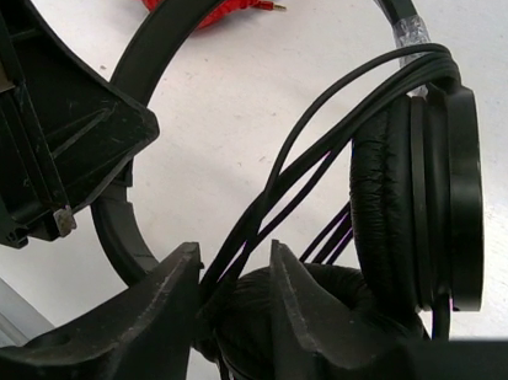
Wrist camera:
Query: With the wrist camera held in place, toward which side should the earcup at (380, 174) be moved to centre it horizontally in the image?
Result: left
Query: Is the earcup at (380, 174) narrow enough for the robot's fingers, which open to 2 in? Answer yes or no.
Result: yes
